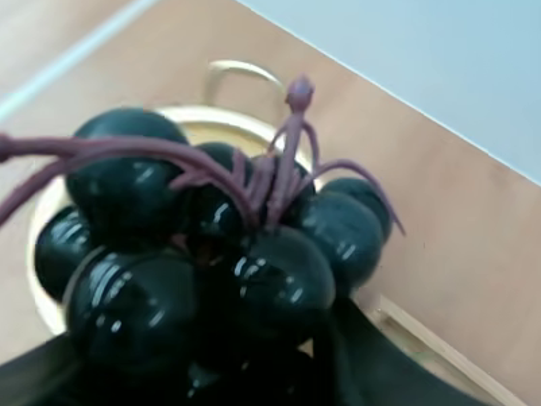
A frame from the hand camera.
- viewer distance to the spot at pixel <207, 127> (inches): 12.1
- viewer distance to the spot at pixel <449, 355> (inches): 11.8
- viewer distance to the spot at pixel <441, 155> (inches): 14.9
